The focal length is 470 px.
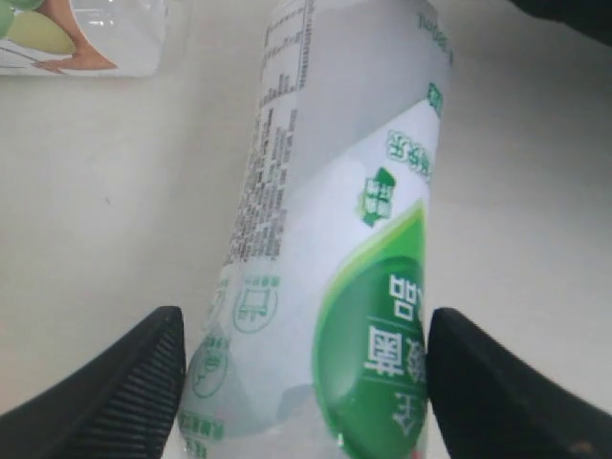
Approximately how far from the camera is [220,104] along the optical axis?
0.202m

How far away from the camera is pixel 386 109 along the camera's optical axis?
110 millimetres

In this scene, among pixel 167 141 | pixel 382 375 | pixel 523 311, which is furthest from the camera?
pixel 167 141

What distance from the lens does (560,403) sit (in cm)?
7.6

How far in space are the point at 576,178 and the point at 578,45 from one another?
52mm

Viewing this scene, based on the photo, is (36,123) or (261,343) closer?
(261,343)

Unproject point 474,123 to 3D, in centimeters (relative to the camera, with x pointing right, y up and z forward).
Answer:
(6.6, 3.4, 18.5)

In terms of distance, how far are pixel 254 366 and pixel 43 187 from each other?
0.160 m

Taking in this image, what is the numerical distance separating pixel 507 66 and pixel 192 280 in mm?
152

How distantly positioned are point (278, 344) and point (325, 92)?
0.058 m

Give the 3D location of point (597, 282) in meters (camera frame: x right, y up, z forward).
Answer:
(0.106, -0.026, 0.172)

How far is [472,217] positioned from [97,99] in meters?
0.168

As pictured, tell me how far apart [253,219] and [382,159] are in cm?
3.3

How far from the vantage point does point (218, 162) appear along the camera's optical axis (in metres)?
0.200

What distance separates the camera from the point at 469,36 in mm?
189

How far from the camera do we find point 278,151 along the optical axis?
0.112 m

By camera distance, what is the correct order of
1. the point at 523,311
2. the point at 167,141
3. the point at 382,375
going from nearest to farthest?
the point at 382,375 < the point at 523,311 < the point at 167,141

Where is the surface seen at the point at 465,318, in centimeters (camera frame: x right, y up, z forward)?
(3.7, -2.5, 10.9)

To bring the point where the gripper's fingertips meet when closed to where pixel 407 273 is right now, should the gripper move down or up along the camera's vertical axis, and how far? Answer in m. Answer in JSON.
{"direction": "up", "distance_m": 0.020}

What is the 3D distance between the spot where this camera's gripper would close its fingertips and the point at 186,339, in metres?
0.090

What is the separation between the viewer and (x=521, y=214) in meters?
0.179

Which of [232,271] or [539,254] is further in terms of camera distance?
[539,254]

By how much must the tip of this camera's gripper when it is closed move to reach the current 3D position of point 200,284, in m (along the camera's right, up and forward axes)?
(-0.045, 0.003, 0.075)

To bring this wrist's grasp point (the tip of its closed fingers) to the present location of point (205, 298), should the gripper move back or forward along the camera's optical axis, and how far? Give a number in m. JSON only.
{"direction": "forward", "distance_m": 0.074}

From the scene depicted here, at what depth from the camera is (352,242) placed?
0.337 feet

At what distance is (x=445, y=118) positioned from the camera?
18.7 cm
